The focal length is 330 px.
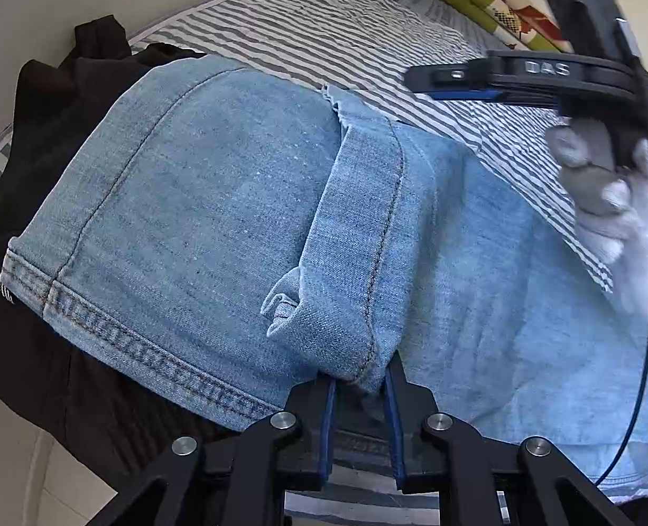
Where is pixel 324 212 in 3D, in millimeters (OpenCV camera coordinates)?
(0, -23, 147)

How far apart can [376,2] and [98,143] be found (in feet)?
2.486

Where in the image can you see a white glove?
[634, 208]

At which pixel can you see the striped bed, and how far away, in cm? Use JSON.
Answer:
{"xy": [306, 23], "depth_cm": 40.7}

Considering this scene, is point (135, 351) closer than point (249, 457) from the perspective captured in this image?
No

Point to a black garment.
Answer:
[47, 113]

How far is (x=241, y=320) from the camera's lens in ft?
0.420

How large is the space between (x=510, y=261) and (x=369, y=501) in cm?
20.2

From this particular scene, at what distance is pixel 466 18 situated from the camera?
1.054 m

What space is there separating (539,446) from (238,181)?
0.495 feet

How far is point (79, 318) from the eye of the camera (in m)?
0.102

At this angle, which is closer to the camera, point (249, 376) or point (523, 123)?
point (249, 376)

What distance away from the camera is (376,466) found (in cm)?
15.1

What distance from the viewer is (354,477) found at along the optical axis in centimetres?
14.7

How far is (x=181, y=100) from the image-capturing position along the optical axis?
0.470ft

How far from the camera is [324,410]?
0.090m

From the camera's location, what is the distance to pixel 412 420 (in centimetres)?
8.1

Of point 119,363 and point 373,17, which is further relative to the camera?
point 373,17

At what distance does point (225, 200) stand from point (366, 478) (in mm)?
158

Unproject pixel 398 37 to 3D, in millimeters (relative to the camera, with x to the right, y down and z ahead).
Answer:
(126, -426, 497)
